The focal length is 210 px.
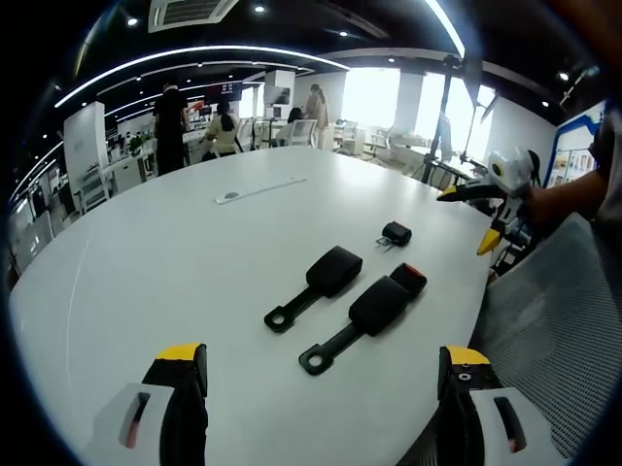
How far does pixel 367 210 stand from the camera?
1.543 ft

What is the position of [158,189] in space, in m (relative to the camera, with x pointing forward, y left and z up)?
(0.512, 0.540, 0.194)

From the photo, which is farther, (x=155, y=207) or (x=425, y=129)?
(x=425, y=129)

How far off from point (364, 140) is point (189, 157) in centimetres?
279.7

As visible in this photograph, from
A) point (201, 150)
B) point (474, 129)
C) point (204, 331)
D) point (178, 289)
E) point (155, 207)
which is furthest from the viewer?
point (474, 129)

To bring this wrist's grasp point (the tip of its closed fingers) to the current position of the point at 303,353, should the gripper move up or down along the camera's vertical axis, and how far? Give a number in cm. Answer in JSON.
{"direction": "down", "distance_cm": 5.2}

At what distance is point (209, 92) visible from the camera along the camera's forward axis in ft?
7.863

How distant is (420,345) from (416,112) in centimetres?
425.5

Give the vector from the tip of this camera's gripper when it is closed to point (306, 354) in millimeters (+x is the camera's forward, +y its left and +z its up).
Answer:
(77, 18, -53)

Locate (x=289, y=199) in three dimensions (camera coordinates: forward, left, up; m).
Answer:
(0.479, 0.074, 0.115)

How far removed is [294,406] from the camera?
151 millimetres

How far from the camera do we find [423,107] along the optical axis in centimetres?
287.2

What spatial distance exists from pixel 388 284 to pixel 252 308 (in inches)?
6.74

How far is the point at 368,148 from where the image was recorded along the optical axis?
10.699 ft

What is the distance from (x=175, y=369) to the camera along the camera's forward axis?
0.204 feet

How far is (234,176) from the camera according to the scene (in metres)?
0.603

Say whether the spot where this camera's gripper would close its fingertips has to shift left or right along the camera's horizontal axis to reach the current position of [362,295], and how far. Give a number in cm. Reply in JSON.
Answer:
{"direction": "right", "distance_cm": 4.8}

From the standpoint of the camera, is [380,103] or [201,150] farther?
[380,103]

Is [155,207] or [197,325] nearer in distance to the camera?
[197,325]

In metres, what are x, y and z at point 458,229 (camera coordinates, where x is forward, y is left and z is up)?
(0.455, -0.366, 0.048)

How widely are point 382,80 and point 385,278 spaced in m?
4.668

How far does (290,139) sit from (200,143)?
1.148 m

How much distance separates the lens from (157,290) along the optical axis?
225 mm

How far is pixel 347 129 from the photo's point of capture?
3122 millimetres

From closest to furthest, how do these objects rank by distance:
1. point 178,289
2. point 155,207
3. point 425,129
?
1. point 178,289
2. point 155,207
3. point 425,129

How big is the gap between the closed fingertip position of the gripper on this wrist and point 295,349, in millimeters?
103

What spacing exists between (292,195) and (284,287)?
29.6 centimetres
